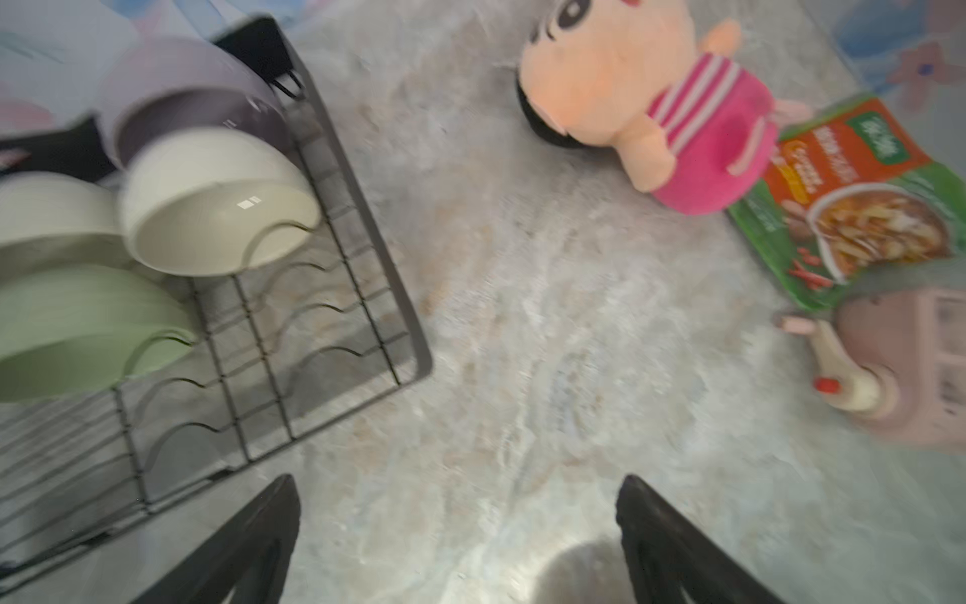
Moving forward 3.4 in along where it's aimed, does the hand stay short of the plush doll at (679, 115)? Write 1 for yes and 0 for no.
1
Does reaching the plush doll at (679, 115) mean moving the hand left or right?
Right
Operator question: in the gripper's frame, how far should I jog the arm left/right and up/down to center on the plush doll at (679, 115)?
5.5 in to the right, 3.6 in up
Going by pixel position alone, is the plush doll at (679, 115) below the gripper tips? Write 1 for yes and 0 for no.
0
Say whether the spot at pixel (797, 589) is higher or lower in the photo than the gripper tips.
Lower
